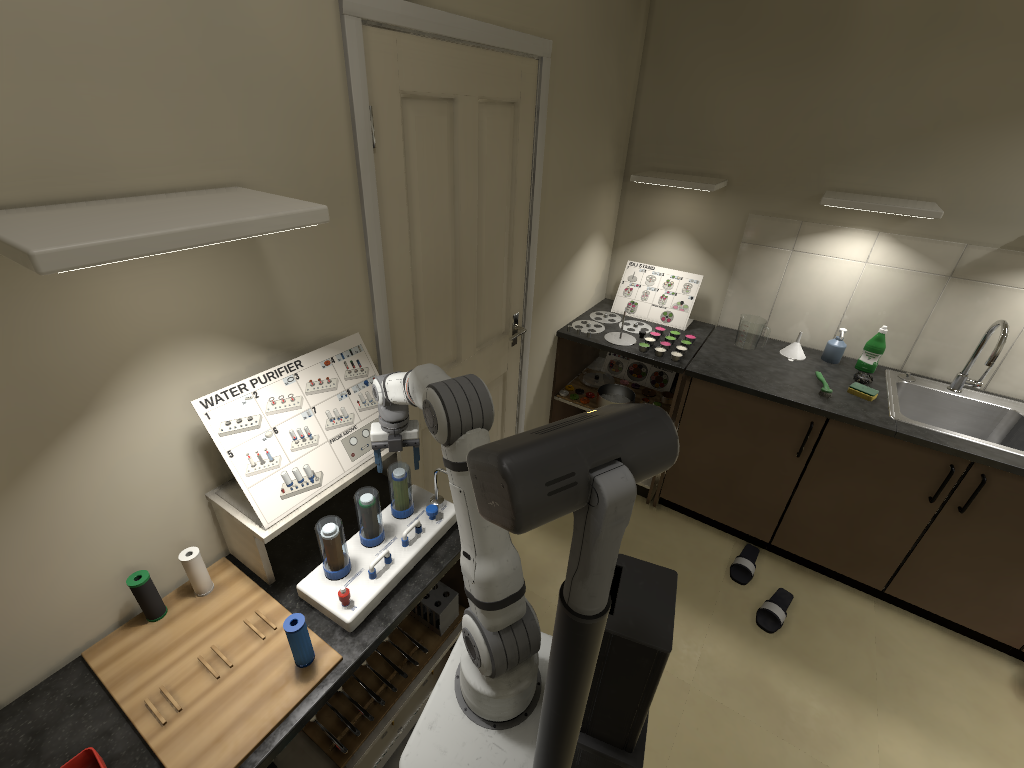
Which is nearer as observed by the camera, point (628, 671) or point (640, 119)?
point (628, 671)

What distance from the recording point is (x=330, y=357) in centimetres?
116.5

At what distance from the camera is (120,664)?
929mm

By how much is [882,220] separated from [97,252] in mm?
2635

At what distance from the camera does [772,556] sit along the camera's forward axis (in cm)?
233.1

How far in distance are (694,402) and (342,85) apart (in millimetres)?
1844

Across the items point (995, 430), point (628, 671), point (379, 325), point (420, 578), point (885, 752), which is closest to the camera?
point (628, 671)

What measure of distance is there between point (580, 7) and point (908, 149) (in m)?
1.436

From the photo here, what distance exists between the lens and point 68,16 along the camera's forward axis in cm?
67.4

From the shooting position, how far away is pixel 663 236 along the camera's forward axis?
258.0 centimetres

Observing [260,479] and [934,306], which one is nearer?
[260,479]

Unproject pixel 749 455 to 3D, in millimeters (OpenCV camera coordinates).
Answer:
(1086, 327, 2166)

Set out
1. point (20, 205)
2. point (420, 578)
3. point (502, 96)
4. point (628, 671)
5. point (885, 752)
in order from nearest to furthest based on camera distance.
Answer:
1. point (628, 671)
2. point (20, 205)
3. point (420, 578)
4. point (502, 96)
5. point (885, 752)

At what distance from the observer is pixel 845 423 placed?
1892 mm

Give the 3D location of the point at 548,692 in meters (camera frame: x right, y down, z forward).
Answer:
(0.043, 0.360, 0.552)

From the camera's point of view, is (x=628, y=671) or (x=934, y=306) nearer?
(x=628, y=671)

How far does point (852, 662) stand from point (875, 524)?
0.556 meters

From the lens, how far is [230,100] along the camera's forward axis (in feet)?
2.877

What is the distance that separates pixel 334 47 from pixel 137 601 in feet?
4.032

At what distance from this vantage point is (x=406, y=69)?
1184 mm

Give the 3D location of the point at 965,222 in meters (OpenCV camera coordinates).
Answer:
(1.836, -0.654, 1.918)

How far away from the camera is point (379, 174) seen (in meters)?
1.213

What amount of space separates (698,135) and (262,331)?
220.2 cm
